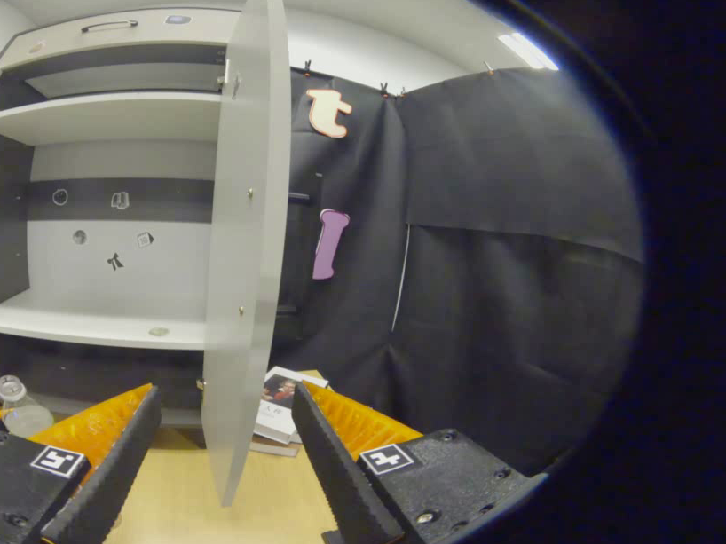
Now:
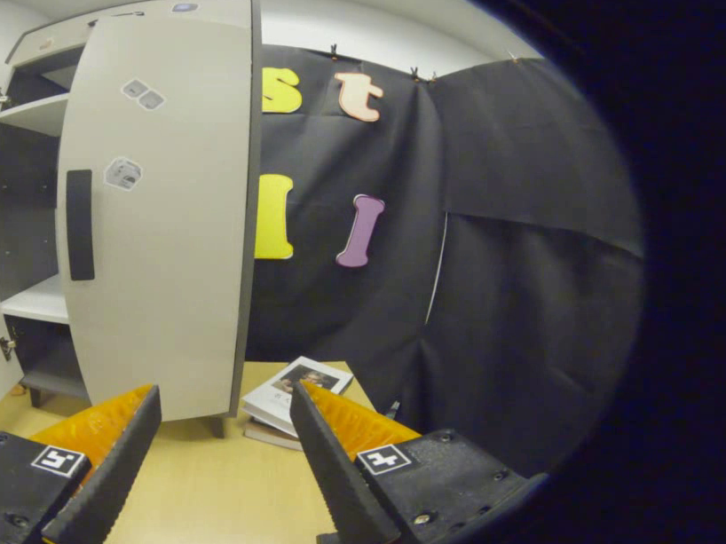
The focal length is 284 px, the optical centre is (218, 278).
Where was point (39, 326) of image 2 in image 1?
[13, 342]
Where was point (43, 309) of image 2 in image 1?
[20, 323]
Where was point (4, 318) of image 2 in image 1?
out of view
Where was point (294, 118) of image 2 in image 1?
hidden
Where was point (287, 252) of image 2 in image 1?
hidden
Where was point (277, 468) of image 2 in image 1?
[266, 474]
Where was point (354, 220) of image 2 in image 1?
[320, 234]
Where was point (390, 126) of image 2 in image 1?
[356, 142]
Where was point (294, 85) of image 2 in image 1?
hidden
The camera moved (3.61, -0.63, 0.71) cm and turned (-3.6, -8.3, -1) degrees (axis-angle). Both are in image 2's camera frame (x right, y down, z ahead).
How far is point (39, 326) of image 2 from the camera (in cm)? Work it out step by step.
Same point in image 1: (13, 342)
Lens distortion: too large to triangulate
Estimated depth ≈ 61.0 cm
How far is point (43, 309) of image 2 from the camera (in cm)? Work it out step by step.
Same point in image 1: (20, 323)
Lens distortion: too large to triangulate
Estimated depth ≈ 48.8 cm
